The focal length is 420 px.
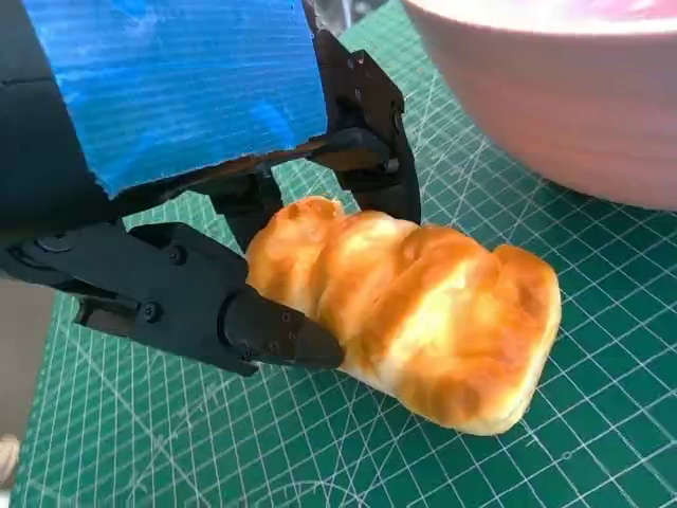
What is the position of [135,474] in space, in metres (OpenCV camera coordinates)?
(-0.078, 0.085, 0.160)

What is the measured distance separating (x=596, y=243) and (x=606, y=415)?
0.058 metres

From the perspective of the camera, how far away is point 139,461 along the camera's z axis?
0.163 m

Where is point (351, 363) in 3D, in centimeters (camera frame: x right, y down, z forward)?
(0.4, 3.1, 11.9)

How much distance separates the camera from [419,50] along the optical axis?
276 millimetres

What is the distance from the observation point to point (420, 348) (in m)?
0.109

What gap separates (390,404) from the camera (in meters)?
0.136

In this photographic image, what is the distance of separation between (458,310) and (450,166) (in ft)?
0.338

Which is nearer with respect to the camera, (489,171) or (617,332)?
(617,332)

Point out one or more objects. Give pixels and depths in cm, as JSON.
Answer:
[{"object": "bread", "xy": [422, 319], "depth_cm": 10.9}]

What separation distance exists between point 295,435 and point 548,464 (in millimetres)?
79

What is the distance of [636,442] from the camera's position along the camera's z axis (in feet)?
0.343

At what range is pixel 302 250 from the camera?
12.3cm

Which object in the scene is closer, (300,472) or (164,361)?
(300,472)

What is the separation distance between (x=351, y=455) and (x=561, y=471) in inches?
2.34

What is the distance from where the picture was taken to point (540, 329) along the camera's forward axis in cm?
10.4

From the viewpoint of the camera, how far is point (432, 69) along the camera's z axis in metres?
0.255
